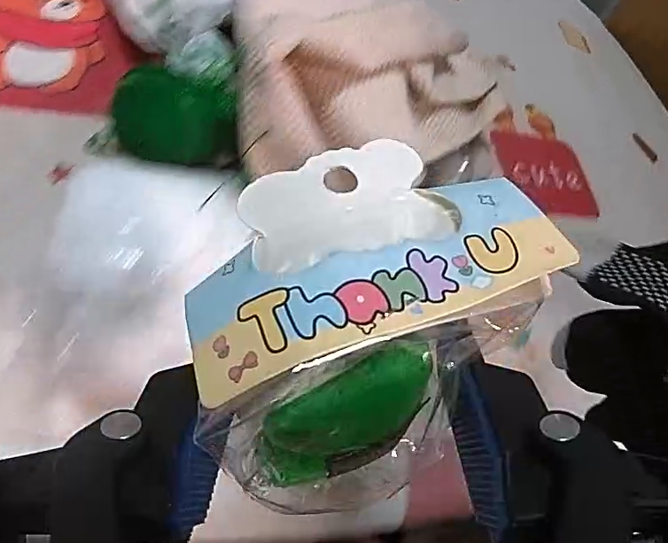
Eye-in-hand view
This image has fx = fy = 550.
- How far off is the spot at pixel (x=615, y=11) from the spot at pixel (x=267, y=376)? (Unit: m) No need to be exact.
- Around 0.78 m, point to point.
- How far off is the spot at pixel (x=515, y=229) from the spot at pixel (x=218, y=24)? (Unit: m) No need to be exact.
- Around 0.23 m, point to point.
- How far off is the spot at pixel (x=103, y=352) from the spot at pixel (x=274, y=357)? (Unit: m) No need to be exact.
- Around 0.13 m, point to point.
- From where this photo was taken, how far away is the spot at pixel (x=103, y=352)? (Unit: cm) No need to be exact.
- It's roughly 20 cm from the lens.
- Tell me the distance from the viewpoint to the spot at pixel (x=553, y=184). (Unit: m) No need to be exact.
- The camera is 0.39 m from the spot at pixel (x=553, y=184).
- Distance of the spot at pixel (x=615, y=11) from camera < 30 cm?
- no
